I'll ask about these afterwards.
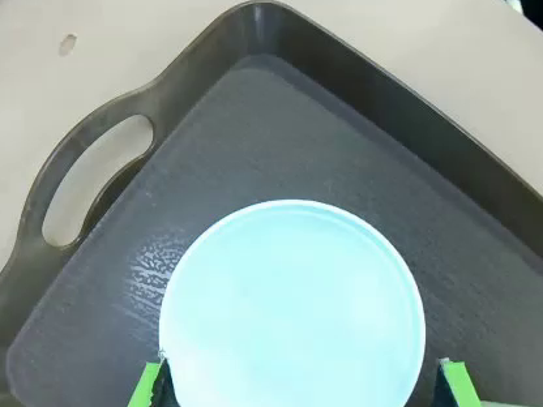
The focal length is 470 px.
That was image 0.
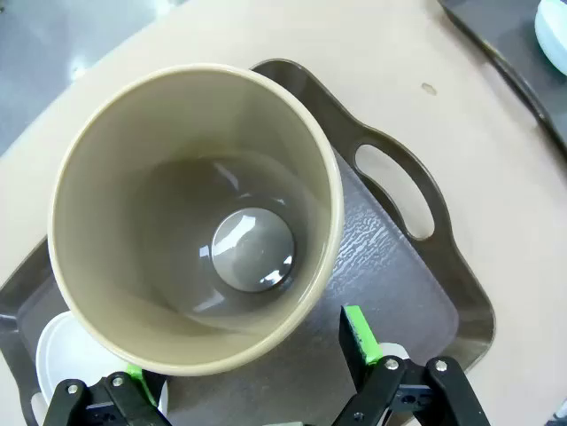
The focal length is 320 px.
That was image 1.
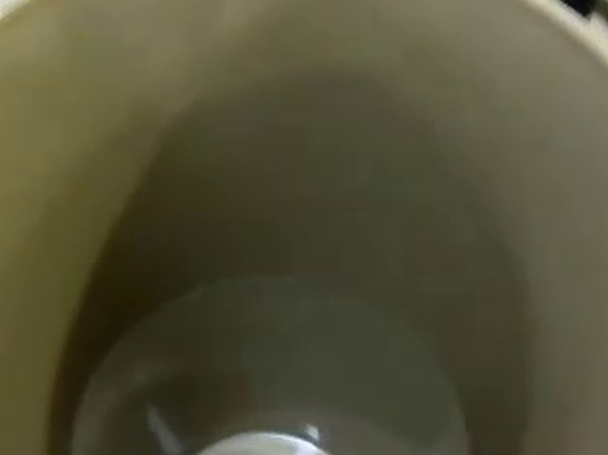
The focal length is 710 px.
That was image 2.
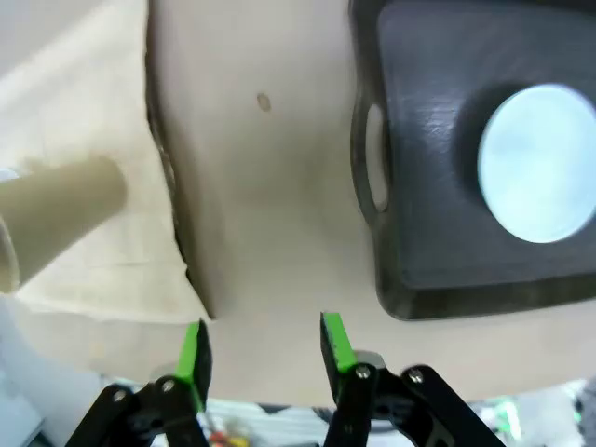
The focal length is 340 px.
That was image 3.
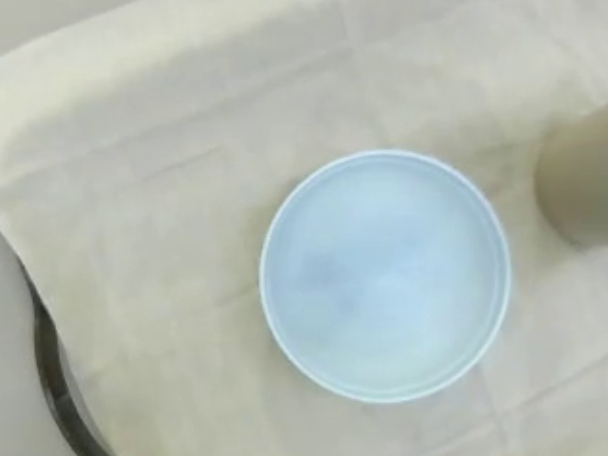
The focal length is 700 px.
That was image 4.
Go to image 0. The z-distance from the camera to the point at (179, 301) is 19 centimetres.
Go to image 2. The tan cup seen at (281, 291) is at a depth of 14 centimetres.
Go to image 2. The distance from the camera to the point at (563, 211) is 9 centimetres.
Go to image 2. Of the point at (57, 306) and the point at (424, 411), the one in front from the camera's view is the point at (57, 306).
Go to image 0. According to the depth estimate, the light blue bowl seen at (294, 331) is 19 centimetres from the camera.
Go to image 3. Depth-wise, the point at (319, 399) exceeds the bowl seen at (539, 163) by 19 centimetres.
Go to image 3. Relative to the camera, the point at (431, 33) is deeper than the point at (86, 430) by 14 centimetres.
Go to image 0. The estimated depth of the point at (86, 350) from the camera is 23 centimetres.
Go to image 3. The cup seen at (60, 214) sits 23 centimetres from the camera.
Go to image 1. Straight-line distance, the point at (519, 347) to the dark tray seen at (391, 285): 15 centimetres.
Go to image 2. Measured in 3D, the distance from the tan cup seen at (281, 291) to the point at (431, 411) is 4 centimetres.
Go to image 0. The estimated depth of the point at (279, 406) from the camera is 18 centimetres.
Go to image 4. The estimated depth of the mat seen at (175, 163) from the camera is 36 centimetres.
